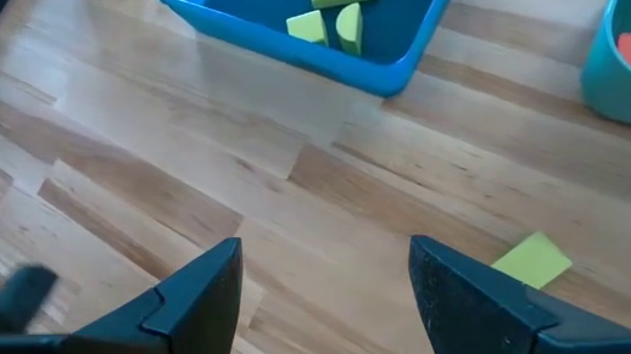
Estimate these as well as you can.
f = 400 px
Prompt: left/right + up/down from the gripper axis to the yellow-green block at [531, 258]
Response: It's 0.150 m right and 0.084 m down.

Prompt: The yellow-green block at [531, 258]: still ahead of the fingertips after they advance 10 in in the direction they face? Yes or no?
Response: No

